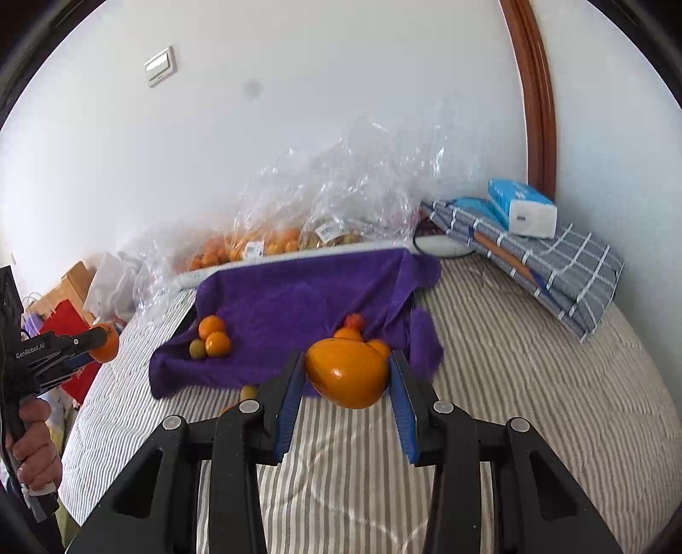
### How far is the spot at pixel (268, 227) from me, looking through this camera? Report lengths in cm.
50.5 centimeters

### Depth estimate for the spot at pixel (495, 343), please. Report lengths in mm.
248 millimeters

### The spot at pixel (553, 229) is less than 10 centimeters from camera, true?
no

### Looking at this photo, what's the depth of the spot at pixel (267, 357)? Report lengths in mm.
295 millimeters

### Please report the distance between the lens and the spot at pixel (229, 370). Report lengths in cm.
24.8 centimeters

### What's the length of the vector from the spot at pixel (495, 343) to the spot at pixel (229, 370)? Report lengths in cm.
28.7 centimeters

